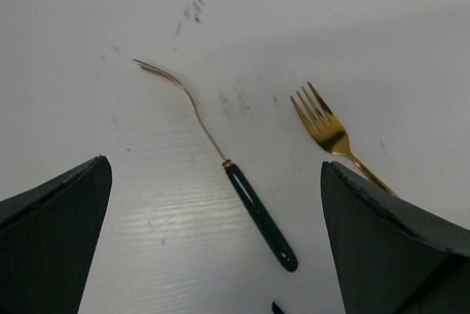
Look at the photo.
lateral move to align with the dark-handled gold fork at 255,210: Right: 0.023 m.
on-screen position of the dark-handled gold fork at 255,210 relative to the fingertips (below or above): Below.
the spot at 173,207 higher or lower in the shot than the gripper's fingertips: Lower.
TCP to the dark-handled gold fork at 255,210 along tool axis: 0.050 m.
